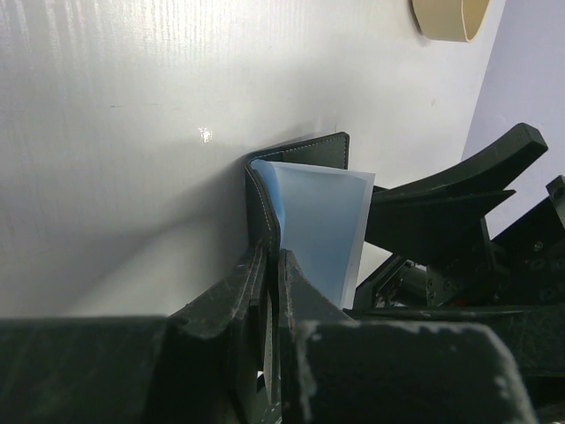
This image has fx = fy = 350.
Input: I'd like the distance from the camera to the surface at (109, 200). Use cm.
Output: Around 13.4 centimetres.
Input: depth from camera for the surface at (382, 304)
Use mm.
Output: Maybe 496 millimetres.
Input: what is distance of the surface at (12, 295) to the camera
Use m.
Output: 0.117 metres from the camera.
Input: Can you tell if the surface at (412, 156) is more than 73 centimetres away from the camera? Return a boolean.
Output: False
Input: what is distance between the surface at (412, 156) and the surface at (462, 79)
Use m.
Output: Estimated: 0.176 metres.
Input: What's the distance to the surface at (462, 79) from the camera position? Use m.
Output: 0.496 metres or so.
